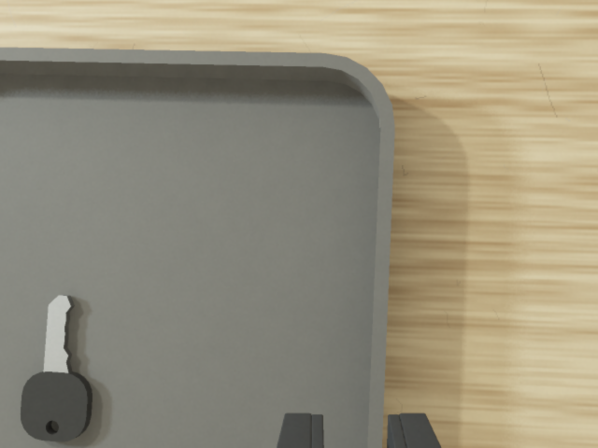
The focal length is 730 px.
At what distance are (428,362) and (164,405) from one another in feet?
0.257

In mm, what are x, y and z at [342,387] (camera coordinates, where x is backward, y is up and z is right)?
(-209, -47, 13)

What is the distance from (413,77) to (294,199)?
0.051 meters

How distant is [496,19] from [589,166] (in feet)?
0.168

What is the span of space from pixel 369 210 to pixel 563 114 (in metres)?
0.063

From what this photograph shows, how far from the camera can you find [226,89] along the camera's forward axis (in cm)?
21.8

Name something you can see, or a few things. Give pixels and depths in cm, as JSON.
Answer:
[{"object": "tray", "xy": [158, 243], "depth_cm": 21.8}, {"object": "key", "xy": [57, 385], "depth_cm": 21.6}]

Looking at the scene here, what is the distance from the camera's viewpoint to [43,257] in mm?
222

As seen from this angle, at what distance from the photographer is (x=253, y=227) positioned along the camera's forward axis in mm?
215

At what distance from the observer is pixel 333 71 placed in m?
0.202

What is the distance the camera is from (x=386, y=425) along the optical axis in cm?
21.2

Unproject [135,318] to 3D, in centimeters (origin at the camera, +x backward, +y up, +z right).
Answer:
(-21.8, -2.8, -4.8)

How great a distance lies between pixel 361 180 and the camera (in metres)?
0.212

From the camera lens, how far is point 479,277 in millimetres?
211

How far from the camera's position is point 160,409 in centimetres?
21.6
